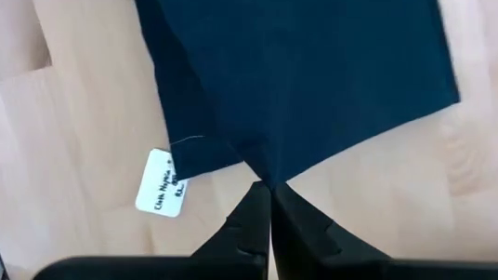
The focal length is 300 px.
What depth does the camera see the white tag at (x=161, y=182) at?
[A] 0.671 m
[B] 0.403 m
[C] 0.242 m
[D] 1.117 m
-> [C]
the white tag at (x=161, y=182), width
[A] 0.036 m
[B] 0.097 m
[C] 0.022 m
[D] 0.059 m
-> [A]
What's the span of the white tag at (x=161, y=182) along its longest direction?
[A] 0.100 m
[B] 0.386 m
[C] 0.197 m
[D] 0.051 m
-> [D]
